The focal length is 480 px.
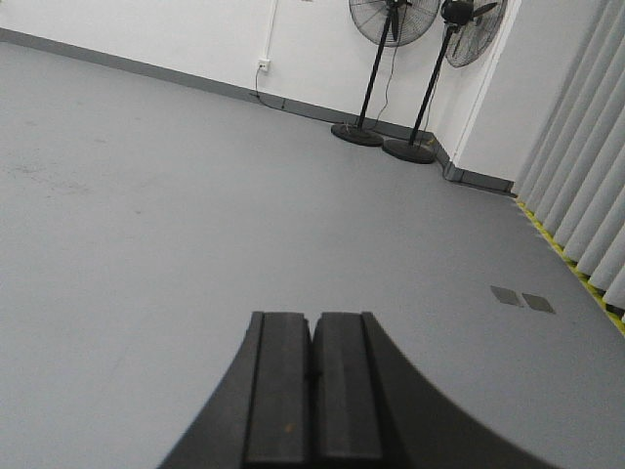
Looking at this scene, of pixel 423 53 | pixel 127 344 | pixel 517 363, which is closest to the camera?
pixel 127 344

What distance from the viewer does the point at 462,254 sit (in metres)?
2.21

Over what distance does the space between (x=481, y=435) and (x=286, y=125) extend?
11.033 feet

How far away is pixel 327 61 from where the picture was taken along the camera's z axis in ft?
11.53

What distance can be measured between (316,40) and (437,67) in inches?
34.70

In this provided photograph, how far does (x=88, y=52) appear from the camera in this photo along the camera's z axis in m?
3.61

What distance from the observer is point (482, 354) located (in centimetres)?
161.3

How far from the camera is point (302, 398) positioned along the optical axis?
0.10 metres

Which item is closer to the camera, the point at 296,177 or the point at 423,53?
the point at 296,177

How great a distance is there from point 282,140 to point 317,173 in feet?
1.61

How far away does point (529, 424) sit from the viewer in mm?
1380

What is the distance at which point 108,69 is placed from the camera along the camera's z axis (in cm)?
356.9

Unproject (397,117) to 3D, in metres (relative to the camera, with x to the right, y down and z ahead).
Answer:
(0.667, -0.765, 3.632)

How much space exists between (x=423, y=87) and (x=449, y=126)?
39.4cm

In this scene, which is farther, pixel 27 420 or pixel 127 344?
pixel 127 344

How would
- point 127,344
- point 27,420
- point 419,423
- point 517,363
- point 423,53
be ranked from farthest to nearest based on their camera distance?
point 423,53
point 517,363
point 127,344
point 27,420
point 419,423

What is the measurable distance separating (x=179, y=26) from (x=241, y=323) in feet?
9.00

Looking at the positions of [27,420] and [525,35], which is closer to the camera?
[27,420]

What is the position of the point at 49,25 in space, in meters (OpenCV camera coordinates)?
(-1.894, -1.412, 3.545)

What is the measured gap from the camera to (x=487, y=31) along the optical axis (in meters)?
2.94

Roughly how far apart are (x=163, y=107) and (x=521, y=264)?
2.29m

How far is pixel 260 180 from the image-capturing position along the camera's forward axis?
2.44 meters

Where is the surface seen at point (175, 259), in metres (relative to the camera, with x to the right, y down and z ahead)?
(-0.467, 0.140, 1.682)
